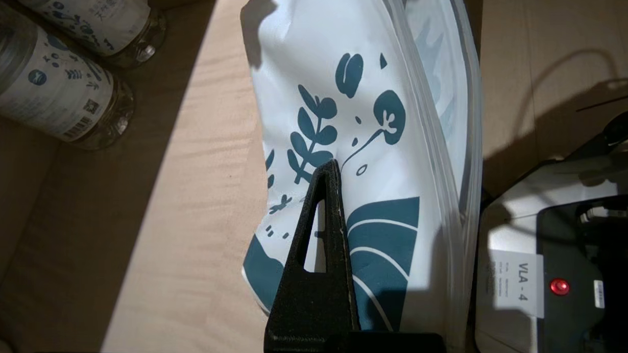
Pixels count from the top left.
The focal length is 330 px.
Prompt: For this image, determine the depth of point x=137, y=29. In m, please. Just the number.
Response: 0.291

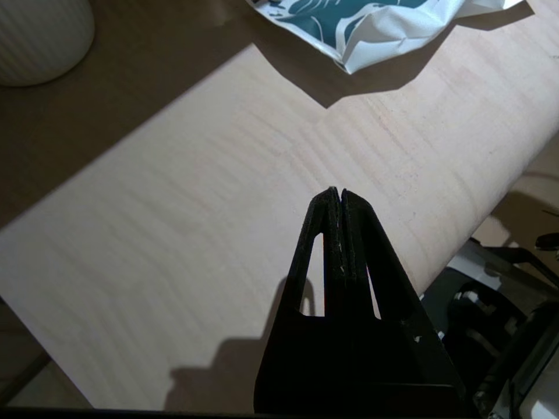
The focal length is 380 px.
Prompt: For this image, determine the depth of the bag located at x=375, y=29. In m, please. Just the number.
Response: 0.228

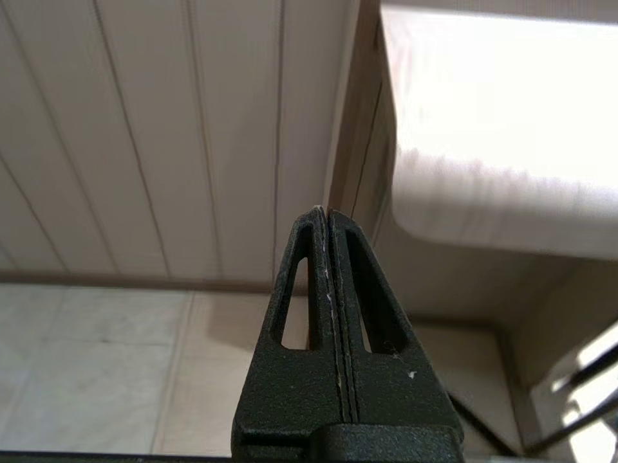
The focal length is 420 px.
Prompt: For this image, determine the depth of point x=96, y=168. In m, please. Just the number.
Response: 0.824

